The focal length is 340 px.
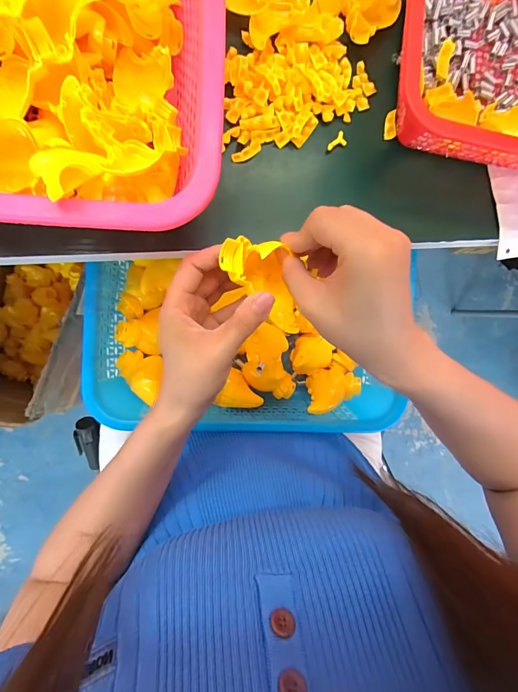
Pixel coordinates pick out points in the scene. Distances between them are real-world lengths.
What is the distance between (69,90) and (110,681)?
0.326 m

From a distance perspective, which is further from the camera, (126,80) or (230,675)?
(126,80)

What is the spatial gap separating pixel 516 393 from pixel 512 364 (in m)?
0.121

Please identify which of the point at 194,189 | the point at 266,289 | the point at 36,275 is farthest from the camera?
the point at 36,275

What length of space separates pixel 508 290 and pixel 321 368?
1.160 metres

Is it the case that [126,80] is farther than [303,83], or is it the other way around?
[303,83]

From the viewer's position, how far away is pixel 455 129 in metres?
0.300

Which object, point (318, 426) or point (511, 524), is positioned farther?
point (318, 426)

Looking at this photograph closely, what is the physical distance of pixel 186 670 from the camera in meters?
0.159

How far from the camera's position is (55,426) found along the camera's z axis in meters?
1.001

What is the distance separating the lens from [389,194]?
0.399 metres

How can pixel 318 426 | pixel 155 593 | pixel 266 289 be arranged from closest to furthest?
pixel 155 593 → pixel 266 289 → pixel 318 426

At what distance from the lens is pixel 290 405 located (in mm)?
434

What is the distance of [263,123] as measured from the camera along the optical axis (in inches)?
12.19

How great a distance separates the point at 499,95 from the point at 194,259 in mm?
370

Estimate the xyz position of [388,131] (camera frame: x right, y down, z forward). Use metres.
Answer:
(0.127, -0.210, 0.336)

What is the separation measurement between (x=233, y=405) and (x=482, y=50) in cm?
45.6

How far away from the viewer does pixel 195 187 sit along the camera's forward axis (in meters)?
0.222

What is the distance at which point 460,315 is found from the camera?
3.841 ft

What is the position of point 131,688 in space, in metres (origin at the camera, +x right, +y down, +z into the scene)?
(-0.058, 0.155, 0.155)

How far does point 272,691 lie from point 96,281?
0.341 m

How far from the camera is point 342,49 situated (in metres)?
0.322

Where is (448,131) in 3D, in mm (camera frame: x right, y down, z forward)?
(167, -189, 300)
